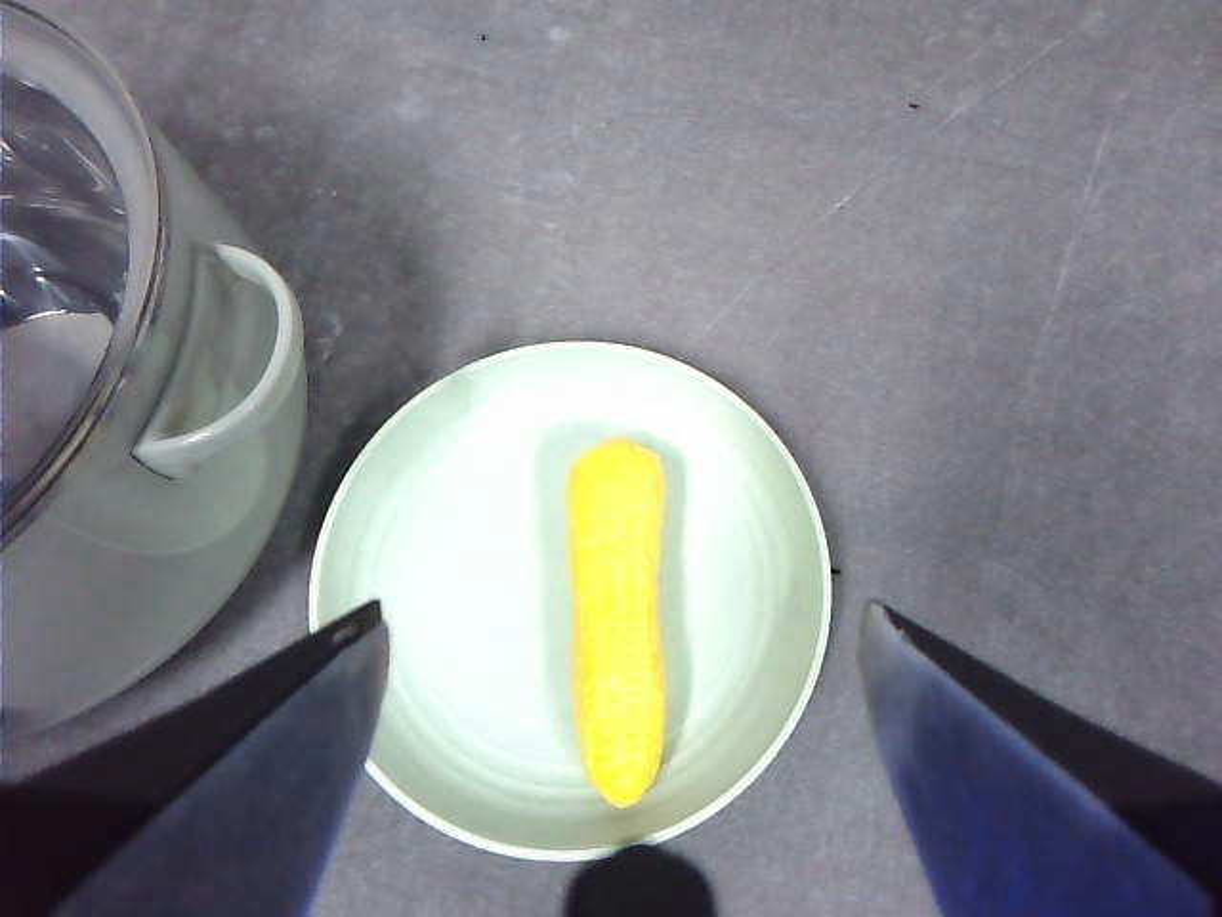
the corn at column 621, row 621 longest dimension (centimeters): 13.5
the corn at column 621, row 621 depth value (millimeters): 316
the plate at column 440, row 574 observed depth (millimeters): 359
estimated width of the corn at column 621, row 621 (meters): 0.033
